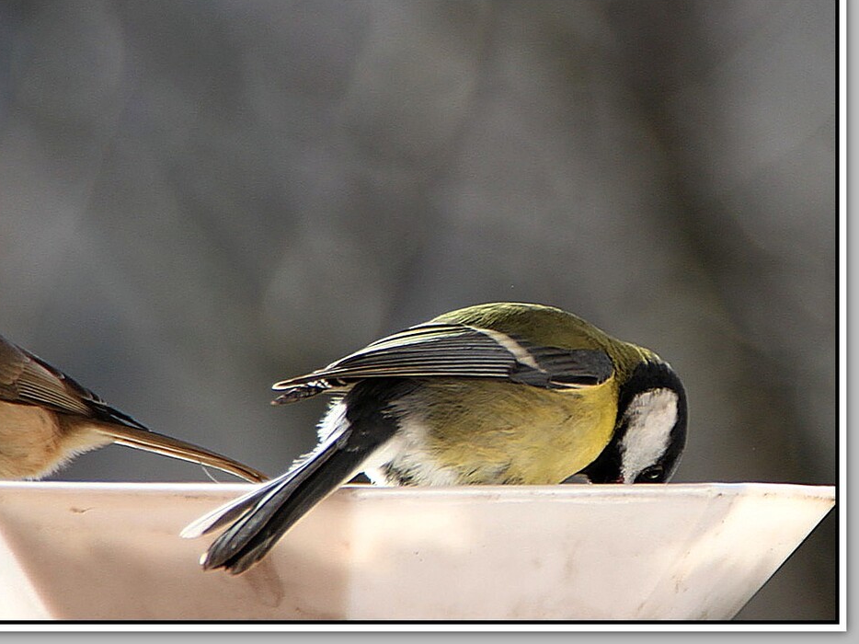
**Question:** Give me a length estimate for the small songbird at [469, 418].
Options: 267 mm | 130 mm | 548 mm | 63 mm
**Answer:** 130 mm

